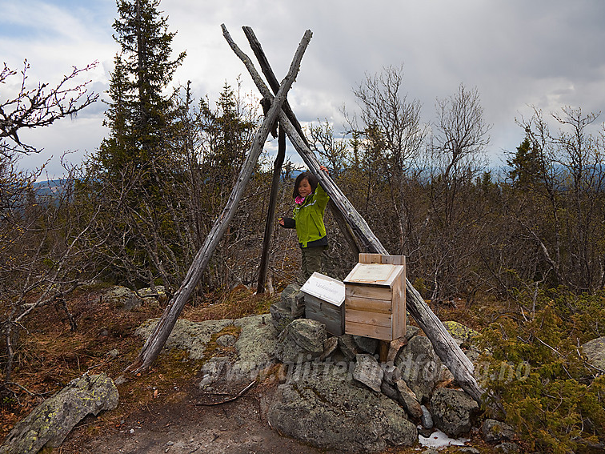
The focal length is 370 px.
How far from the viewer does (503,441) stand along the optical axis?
3.04m

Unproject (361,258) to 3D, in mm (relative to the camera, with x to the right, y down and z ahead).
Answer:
(623, 331, 3915)

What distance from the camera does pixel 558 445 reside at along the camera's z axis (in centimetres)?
230

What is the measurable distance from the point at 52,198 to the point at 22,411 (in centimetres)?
290

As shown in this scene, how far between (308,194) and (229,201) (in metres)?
1.06

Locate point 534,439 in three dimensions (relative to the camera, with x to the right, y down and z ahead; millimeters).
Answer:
(1640, 1503, 2623)

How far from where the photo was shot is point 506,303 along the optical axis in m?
8.30

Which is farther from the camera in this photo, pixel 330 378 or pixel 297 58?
pixel 297 58

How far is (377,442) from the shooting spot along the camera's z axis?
3.09 m

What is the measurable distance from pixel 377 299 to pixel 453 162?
18.8ft

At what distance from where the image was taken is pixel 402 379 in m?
3.63

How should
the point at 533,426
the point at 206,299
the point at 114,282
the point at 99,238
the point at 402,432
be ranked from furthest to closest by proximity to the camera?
the point at 114,282, the point at 206,299, the point at 99,238, the point at 402,432, the point at 533,426

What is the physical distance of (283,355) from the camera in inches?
165

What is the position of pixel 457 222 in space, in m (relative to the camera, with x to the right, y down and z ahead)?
(3.52, -0.09, 8.43)

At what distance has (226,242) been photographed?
765 cm

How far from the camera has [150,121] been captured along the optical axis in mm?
11104

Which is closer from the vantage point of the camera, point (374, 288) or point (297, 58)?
point (374, 288)

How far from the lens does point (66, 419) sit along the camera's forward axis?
3337 millimetres

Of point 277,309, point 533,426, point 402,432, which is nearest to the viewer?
point 533,426

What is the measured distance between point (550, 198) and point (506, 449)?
5840mm

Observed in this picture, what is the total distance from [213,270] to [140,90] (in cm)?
687

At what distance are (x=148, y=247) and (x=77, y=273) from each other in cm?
160

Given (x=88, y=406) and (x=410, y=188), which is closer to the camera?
(x=88, y=406)
